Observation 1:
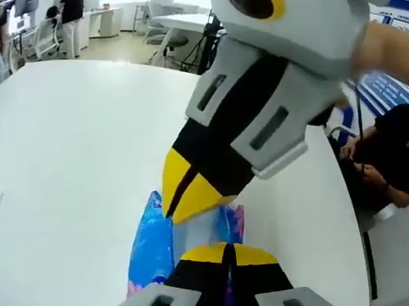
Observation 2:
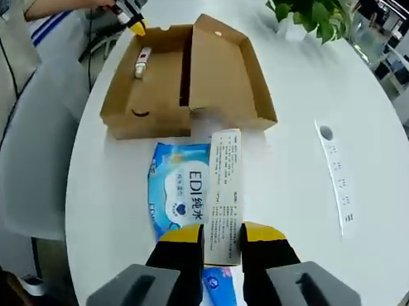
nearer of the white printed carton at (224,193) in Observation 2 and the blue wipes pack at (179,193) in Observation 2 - the white printed carton
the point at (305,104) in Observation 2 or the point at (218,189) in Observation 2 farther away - the point at (305,104) in Observation 2
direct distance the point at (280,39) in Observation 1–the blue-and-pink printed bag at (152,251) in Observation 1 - 14.1 centimetres
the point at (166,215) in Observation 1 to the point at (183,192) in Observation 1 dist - 2.3 centimetres
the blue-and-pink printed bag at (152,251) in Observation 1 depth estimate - 11.0 centimetres
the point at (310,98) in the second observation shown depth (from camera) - 38.4 centimetres
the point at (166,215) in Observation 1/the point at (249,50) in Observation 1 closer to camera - the point at (249,50) in Observation 1
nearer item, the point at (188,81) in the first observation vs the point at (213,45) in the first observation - the point at (188,81) in the first observation
